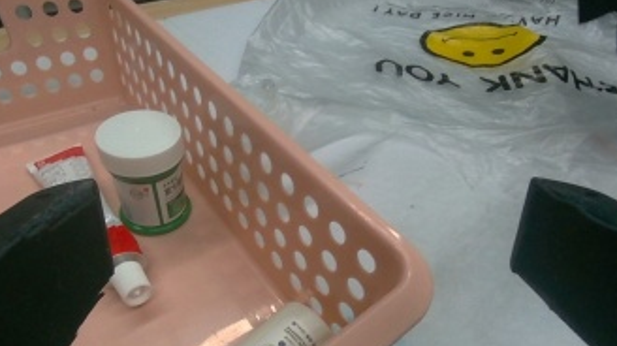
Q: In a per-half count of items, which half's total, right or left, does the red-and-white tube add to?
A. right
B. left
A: B
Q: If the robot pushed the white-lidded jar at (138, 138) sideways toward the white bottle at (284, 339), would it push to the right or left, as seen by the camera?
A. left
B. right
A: B
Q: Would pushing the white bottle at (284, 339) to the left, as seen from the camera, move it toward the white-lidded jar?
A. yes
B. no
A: A
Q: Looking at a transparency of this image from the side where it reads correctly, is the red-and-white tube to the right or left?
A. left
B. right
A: A
